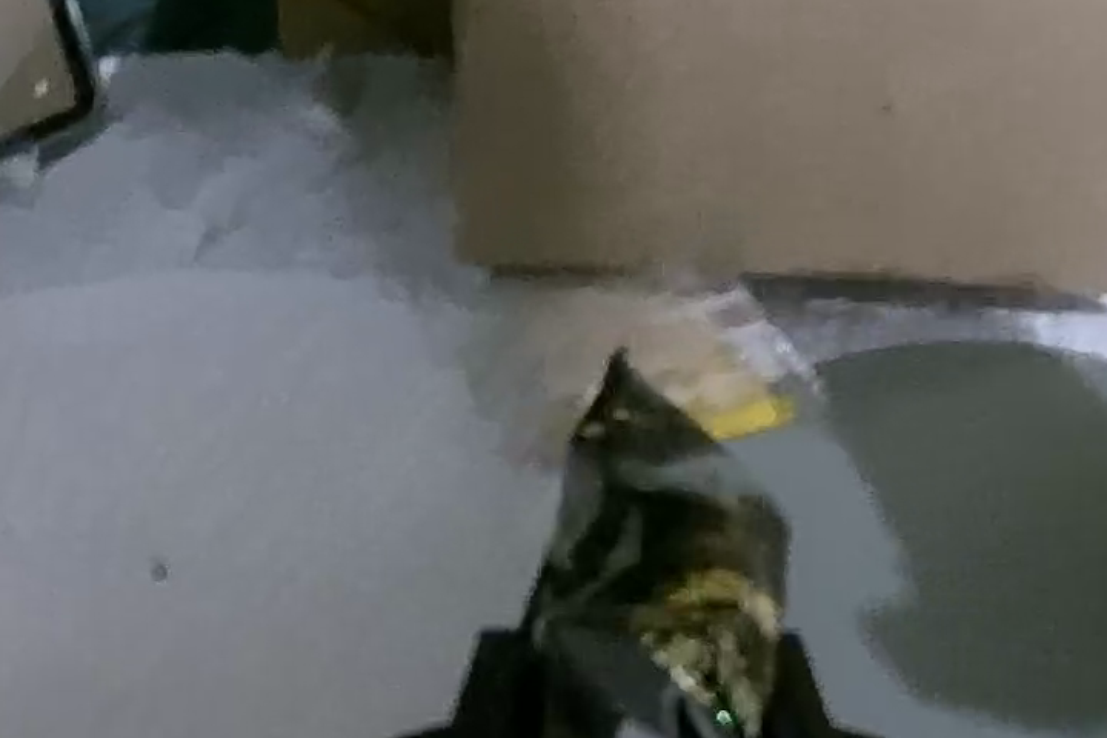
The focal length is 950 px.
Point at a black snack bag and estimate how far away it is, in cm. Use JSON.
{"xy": [660, 589], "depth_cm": 10.5}
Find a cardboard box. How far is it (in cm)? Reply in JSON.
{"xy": [737, 13], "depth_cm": 25.0}
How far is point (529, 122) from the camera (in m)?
0.26
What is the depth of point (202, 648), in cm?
19.3
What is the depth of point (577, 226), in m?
0.28
